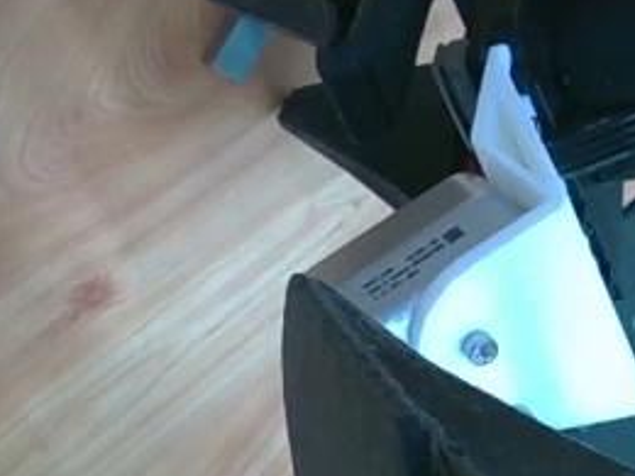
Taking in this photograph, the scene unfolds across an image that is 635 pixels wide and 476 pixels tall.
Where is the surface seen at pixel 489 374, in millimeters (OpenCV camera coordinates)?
(27, 22, 185)

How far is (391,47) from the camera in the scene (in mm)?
225

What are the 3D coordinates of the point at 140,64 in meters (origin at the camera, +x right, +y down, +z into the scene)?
(-0.055, -0.053, 0.318)

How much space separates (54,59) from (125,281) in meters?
0.08

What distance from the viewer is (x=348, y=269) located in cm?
19.9

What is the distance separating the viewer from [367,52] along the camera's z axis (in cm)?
21.5

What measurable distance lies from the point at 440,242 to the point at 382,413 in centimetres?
9.0

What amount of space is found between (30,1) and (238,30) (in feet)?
0.22

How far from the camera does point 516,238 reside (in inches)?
7.07

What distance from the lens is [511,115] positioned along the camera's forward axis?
20.2 centimetres

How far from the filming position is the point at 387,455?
100 mm

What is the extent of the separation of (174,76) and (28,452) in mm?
131

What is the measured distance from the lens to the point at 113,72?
314 mm

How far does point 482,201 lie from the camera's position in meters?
0.20

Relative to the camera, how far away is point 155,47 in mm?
320

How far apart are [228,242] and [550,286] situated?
7.26 inches

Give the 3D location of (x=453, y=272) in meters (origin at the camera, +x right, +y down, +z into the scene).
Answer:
(0.021, 0.005, 0.180)
